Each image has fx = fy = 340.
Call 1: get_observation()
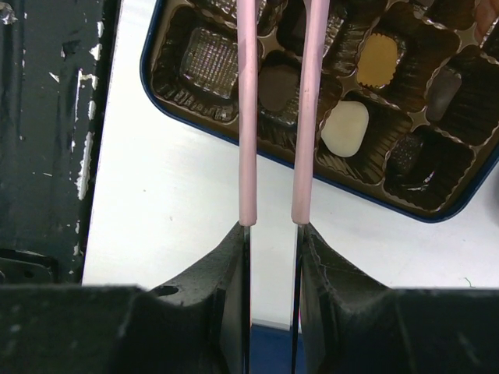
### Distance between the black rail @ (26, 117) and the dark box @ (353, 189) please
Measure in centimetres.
19.5 centimeters

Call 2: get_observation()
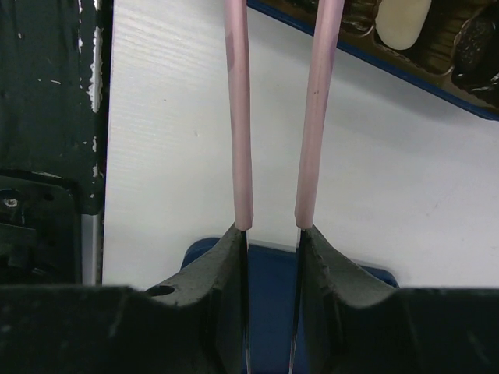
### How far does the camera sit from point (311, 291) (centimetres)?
8.8 centimeters

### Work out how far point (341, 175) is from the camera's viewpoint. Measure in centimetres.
23.0 centimeters

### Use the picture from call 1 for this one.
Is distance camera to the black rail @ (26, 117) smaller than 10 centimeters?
no

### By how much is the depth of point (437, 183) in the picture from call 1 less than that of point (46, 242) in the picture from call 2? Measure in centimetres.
5.9 centimeters

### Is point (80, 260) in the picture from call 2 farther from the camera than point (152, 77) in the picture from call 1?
yes

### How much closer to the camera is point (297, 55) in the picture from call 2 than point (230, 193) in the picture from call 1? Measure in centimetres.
4.5 centimeters

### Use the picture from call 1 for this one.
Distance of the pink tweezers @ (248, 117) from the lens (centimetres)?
11.9 centimeters

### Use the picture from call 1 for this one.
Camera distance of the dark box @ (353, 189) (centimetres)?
17.6 centimeters

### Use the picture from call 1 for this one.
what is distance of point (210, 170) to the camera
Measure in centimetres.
22.8 centimeters

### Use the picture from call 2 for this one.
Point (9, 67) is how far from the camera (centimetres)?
19.4 centimeters

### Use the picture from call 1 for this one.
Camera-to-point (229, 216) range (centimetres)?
24.2 centimeters

